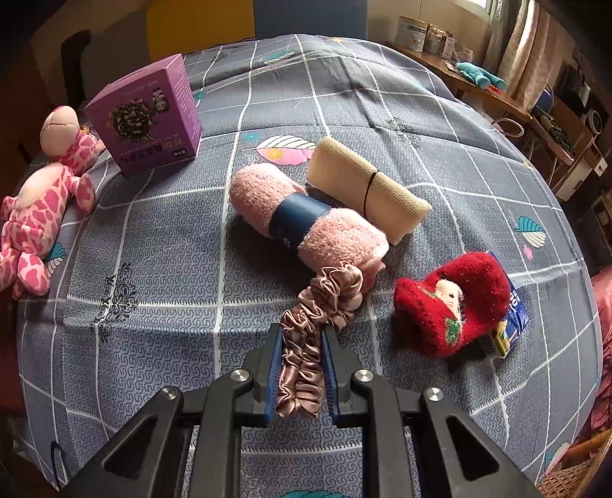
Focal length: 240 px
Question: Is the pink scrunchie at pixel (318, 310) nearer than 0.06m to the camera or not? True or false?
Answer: false

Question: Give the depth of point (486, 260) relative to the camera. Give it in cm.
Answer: approximately 12.2cm

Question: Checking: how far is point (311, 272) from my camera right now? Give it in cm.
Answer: approximately 16.6cm

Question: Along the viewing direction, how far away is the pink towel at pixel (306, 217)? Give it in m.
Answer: approximately 0.146m

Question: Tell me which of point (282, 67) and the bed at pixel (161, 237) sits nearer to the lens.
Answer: the bed at pixel (161, 237)

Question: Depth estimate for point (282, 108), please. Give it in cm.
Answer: approximately 27.2cm

